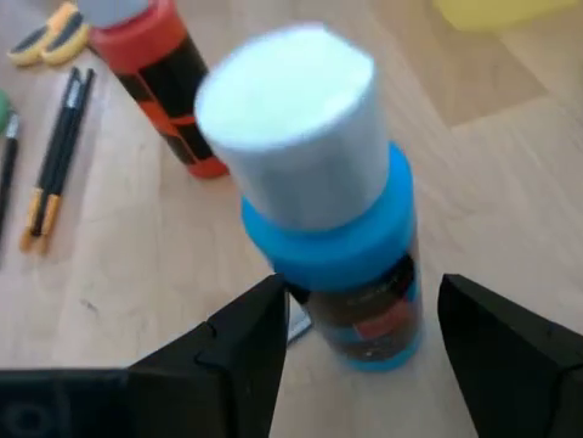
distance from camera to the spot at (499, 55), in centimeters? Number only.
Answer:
19.3
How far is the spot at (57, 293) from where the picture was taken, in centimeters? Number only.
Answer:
19.1
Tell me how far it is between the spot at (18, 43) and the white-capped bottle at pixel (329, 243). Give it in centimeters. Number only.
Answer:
44.2
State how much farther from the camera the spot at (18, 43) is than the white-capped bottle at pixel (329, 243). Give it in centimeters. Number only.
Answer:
31.7
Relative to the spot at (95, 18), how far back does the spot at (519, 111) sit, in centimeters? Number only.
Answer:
2.6
